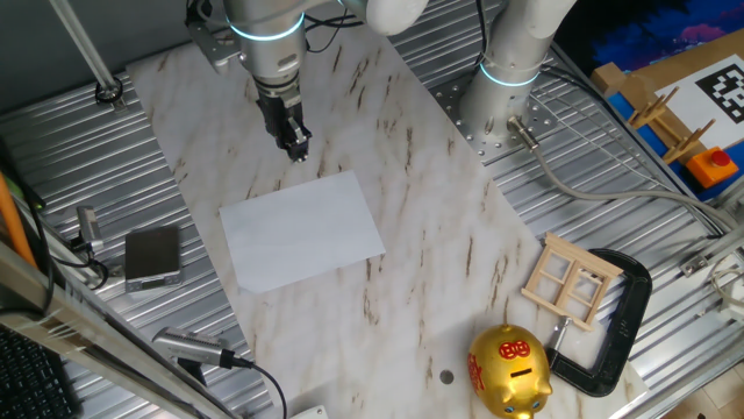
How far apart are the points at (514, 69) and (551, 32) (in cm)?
9.7
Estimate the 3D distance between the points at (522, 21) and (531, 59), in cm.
10.0
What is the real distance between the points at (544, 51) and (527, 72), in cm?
5.1
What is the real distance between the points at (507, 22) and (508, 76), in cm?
11.8
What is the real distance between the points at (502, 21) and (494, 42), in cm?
4.8
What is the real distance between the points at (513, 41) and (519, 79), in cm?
10.0
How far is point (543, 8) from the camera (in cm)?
88.9
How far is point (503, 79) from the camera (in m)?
1.067
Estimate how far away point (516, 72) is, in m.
1.044
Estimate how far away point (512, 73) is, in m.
1.048
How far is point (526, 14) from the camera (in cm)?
91.5
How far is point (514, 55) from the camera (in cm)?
100.7
